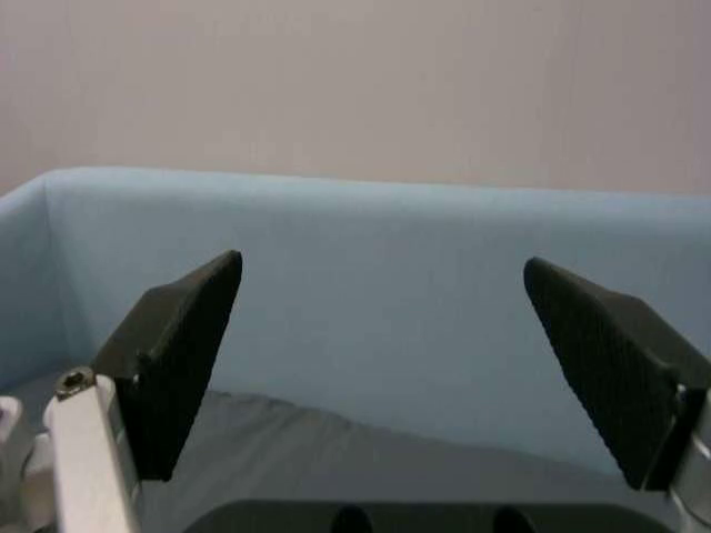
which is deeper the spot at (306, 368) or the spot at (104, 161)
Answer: The spot at (104, 161), by depth.
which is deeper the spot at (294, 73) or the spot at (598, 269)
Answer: The spot at (294, 73), by depth.
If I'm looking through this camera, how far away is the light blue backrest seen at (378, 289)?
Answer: 70.4 centimeters.
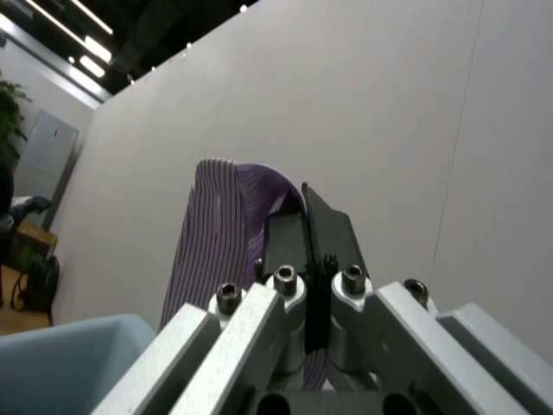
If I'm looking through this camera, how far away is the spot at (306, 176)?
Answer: 89.5 centimeters.
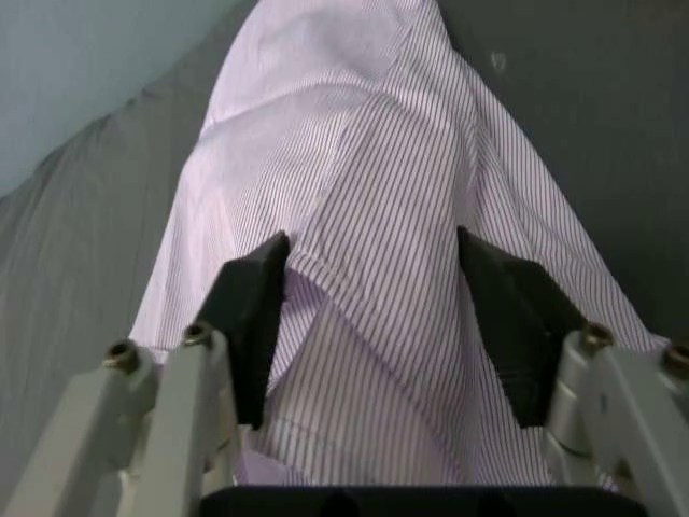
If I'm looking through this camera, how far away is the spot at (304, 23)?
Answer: 23.2 centimeters.
